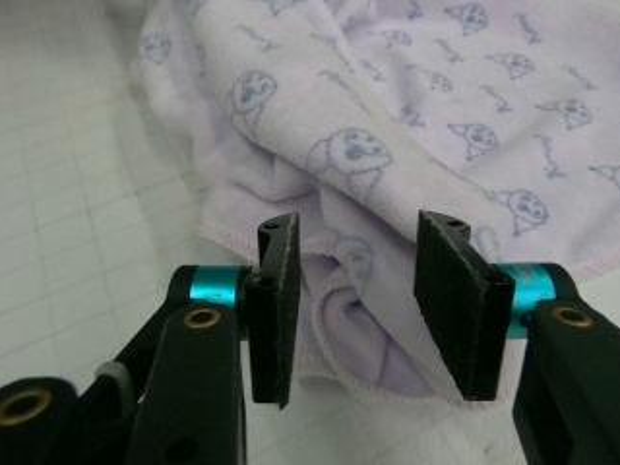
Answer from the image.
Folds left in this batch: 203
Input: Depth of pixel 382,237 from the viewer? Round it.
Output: 6 inches.
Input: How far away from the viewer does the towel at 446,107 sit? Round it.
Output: 9 inches.
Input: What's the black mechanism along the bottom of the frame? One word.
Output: Gripper
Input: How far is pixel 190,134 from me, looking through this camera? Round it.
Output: 8 inches.
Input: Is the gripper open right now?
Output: Yes, there's a clear gap between the two jaws.
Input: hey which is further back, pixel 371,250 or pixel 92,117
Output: Pixel 92,117.
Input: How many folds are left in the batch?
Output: There are 203 folds left in the batch.
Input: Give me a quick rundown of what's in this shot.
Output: A pale lavender cloth with blue cartoon prints lies crumpled on a white surface with a faint grid. Two black gripper fingers with shiny teal parts reach in from the bottom, with the cloth behind and between them.
